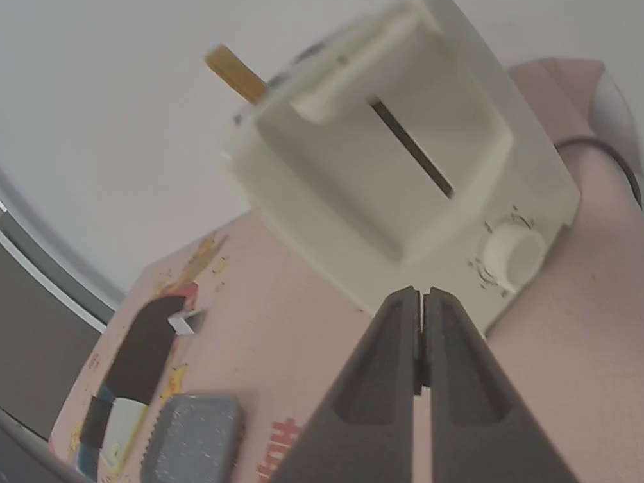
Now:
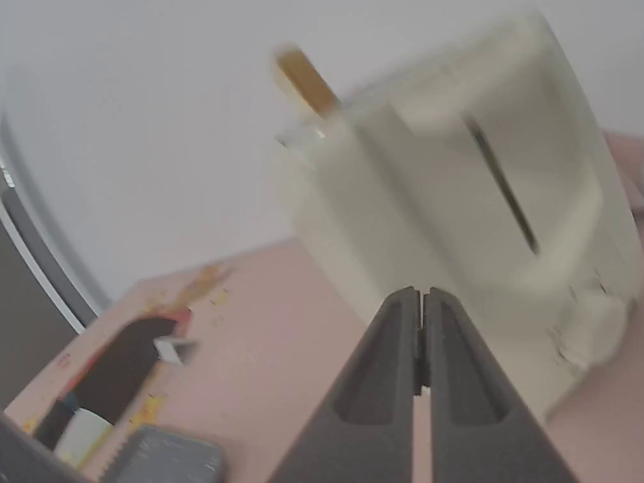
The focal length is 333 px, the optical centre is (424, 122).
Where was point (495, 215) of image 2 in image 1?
[399, 168]
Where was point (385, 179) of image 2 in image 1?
[291, 156]
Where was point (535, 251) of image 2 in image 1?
[450, 197]
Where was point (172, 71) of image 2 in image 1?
[129, 62]
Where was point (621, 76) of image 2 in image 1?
[562, 3]
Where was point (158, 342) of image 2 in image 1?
[172, 319]
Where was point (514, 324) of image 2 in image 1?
[433, 258]
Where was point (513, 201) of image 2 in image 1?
[415, 154]
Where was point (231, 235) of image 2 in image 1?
[219, 205]
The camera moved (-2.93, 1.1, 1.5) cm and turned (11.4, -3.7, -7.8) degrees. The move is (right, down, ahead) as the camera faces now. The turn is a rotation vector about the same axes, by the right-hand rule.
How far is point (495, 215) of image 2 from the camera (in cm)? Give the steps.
Match in image 1: (399, 168)
Lens distortion: small
Without the rotation = (399, 168) rotated by (-11.4, 3.7, 7.8) degrees = (409, 235)
Parallax in x = 409 - 495 = -86 px
Pixels from centre = 409 - 424 = -15 px
Depth = (focal length * move right - pixels from centre * move ahead) / parallax = (333 * (-2.93) - (-15) * 1.5) / (-86) = (-975.69 - (-22.5)) / (-86) = -953.19 / (-86) = 11.1 cm
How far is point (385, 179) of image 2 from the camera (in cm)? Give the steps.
Match in image 1: (291, 156)
Lens distortion: small
Without the rotation = (291, 156) rotated by (-11.4, 3.7, 7.8) degrees = (303, 206)
Parallax in x = 303 - 385 = -82 px
Pixels from centre = 303 - 424 = -121 px
Depth = (focal length * move right - pixels from centre * move ahead) / parallax = (333 * (-2.93) - (-121) * 1.5) / (-82) = (-975.69 - (-181.5)) / (-82) = -794.19 / (-82) = 9.7 cm
